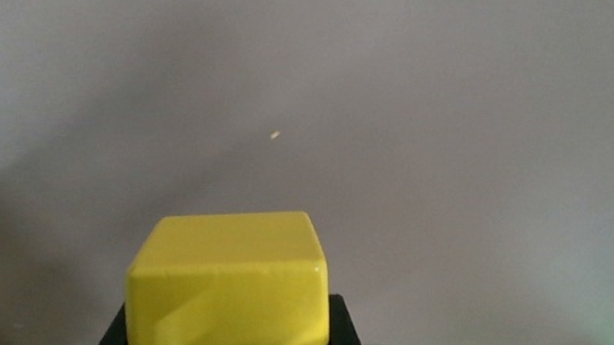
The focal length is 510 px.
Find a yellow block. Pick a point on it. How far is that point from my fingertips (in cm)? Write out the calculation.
Where the fingertips would meet: at (235, 317), depth ≈ 16.4 cm
Yellow block: at (227, 291), depth ≈ 12.3 cm
Forward = object depth − fingertip depth = 12.3 − 16.4 = -4.1 cm
Right of the fingertips ≈ 0.1 cm
Down from the fingertips ≈ -2.1 cm
Straight-line distance = √(forward² + right² + down²) = √((-4.1)² + 0.1² + (-2.1)²) = 4.6 cm
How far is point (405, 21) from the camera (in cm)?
39.4
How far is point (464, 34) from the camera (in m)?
0.401
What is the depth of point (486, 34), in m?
0.402
